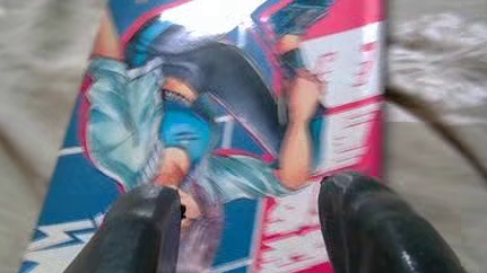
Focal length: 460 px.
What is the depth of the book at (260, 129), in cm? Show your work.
Actual size ~ 14.9 cm
Opposite edges: (76, 102), (381, 147)
Apparent size = sqrt((381 - 76)**2 + (147 - 102)**2) = 308 px
Depth = focal length * actual size / apparent size = 460 * 14.9 / 308 = 22.3 cm
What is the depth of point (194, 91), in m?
0.22
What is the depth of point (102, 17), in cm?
24.9
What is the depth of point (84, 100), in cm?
22.7
